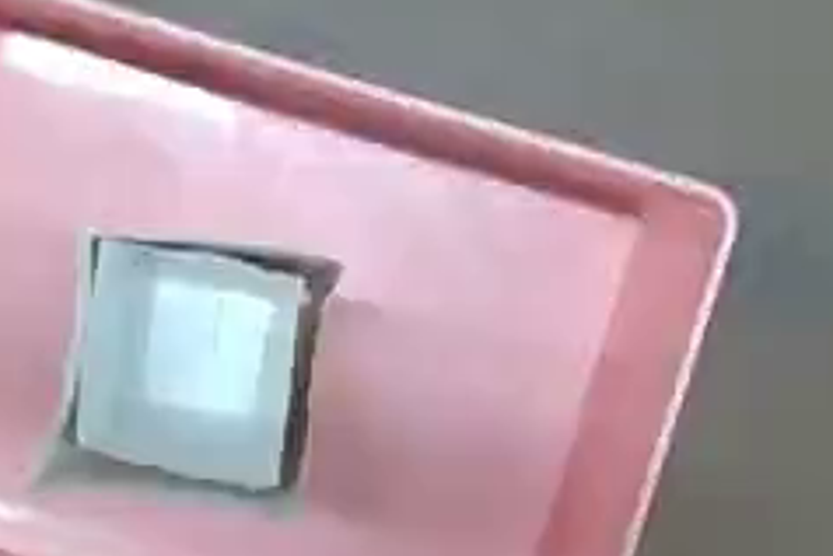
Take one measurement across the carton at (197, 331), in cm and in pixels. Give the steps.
True span ≈ 7.6 cm
Endpoints: (174, 476), (212, 245)
Span in pixels = √((212 − 174)² + (476 − 245)²) = 234 px
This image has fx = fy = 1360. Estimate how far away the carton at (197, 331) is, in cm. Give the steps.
Distance = focal length × true span ÷ span in pixels = 1360 × 7.6 ÷ 234 = 44.2 cm
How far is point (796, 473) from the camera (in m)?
0.597
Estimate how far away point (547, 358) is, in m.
0.585
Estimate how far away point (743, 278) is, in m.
0.587
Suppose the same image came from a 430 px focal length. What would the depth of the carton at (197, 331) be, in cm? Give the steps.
Distance = focal length × true span ÷ span in pixels = 430 × 7.6 ÷ 234 = 14.0 cm
